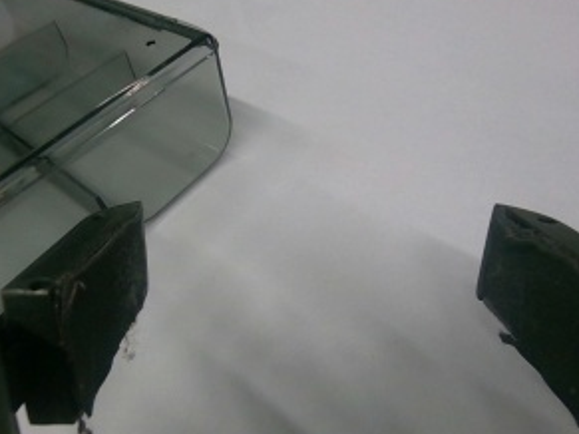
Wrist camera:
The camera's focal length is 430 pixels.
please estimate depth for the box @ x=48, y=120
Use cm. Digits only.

19.8

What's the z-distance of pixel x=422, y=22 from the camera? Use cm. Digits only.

23.0

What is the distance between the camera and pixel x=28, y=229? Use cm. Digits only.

11.7

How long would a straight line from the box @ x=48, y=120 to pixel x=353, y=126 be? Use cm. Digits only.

14.2

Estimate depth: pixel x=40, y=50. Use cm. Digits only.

20.9

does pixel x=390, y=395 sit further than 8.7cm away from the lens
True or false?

true

